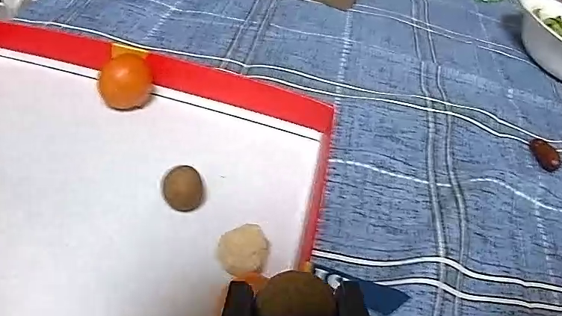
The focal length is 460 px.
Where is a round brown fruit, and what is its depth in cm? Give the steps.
Pixel: (295, 305)
Edges: (254, 313), (334, 313)
Apparent span = 334 − 254 = 80 px
Real span ≈ 2.0 cm
Distance = focal length × real span / apparent span = 460 × 2.0 / 80 = 11.5 cm
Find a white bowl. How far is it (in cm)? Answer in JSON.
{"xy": [557, 56], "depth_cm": 40.7}
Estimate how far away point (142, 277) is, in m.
0.201
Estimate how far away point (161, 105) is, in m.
0.285
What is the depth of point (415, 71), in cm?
37.5
